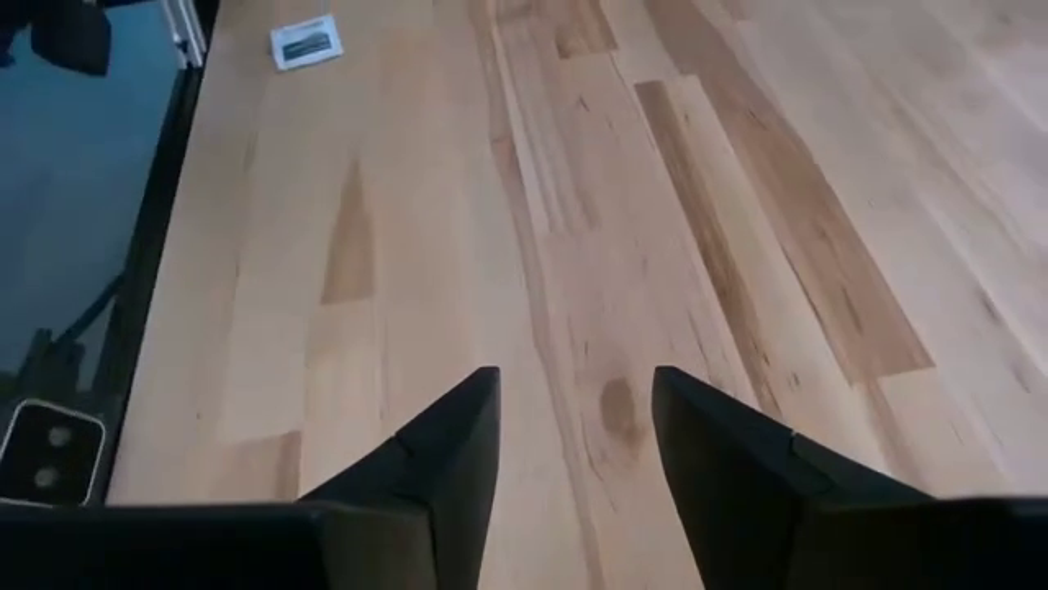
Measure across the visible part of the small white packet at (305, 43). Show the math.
Actual span ≈ 5.0 cm
Endpoints: (274, 52), (337, 34)
Apparent span = √((337 - 274)² + (52 - 34)²) = 66 px
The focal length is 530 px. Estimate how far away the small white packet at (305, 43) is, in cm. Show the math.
Depth = focal length · actual span / apparent span = 530 · 5.0 / 66 = 40.2 cm
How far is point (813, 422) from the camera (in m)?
0.24
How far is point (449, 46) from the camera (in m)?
0.40
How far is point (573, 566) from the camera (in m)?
0.22
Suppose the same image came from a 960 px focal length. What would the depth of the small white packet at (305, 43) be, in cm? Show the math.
Depth = focal length · actual span / apparent span = 960 · 5.0 / 66 = 72.7 cm
